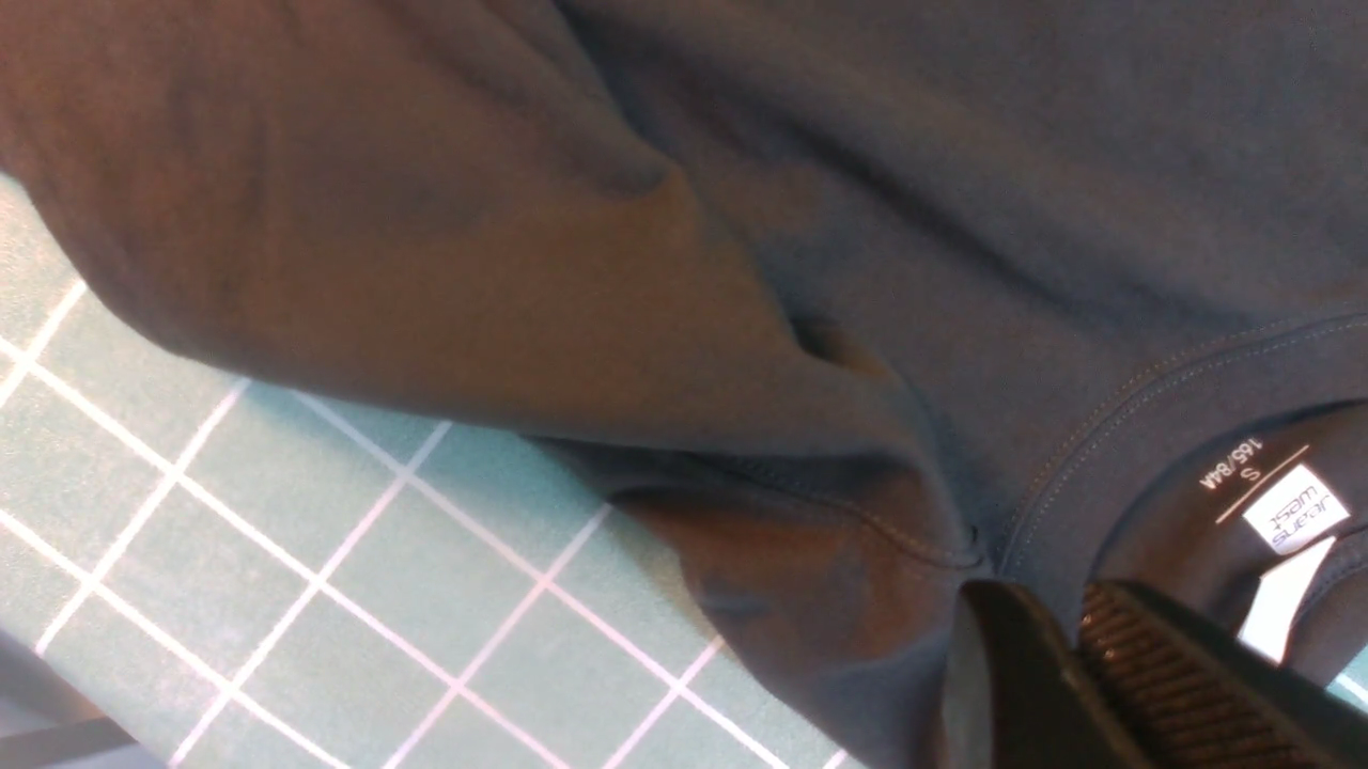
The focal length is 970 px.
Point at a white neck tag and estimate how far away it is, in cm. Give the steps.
Position in the image: (1299, 512)
Opposite edges: (1263, 540), (1327, 486)
Apparent size = √((1327 − 1263)² + (540 − 486)²) = 84 px
Physical size ≈ 2.1 cm
Depth = focal length × physical size / apparent size = 970 × 2.1 / 84 = 24.2 cm
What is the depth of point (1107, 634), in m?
0.100
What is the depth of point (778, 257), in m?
0.255
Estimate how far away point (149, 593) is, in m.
0.277
